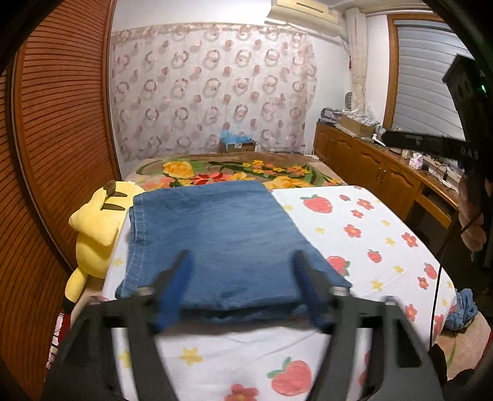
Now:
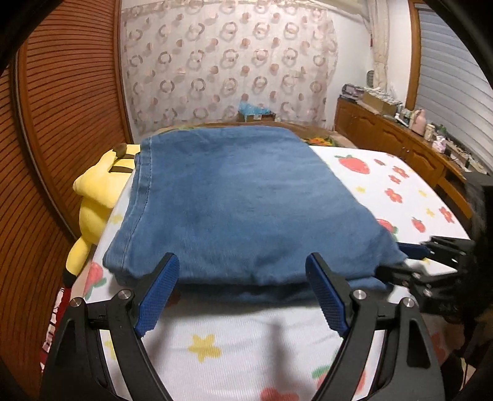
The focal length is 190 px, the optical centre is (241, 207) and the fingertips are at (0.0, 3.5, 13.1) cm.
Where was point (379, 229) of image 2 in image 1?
[326, 268]
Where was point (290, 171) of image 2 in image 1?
[255, 223]
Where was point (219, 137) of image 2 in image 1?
[197, 194]
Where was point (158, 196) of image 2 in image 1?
[151, 248]
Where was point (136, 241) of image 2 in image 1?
[139, 283]
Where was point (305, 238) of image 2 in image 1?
[260, 280]
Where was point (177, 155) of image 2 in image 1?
[164, 211]
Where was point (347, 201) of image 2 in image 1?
[299, 247]
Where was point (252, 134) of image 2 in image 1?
[225, 189]
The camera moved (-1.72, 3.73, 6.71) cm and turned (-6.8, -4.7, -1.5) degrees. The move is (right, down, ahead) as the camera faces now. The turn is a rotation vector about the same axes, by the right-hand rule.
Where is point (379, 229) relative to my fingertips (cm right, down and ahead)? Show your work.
Same point in image 1: (326, 268)
Lens distortion: too large to triangulate
Depth ≈ 16.2 cm
Right of the camera ≈ 14.7 cm
Down from the camera ≈ 2.4 cm
From the fingertips = (right, down, depth) - fingertips = (14.7, 2.4, 16.2) - (0.0, 3.5, 13.1) = (14.7, -1.1, 3.1) cm
Between the fingers? no
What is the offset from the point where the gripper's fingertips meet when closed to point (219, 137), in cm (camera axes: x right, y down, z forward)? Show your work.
Same point in image 1: (197, 194)
Lens distortion: too large to triangulate
Depth ≈ 26.8 cm
Right of the camera ≈ -3.3 cm
Down from the camera ≈ -10.4 cm
From the fingertips = (right, down, depth) - fingertips = (-3.3, -10.4, 26.8) - (0.0, 3.5, 13.1) = (-3.3, -13.9, 13.7) cm
Between the fingers? no
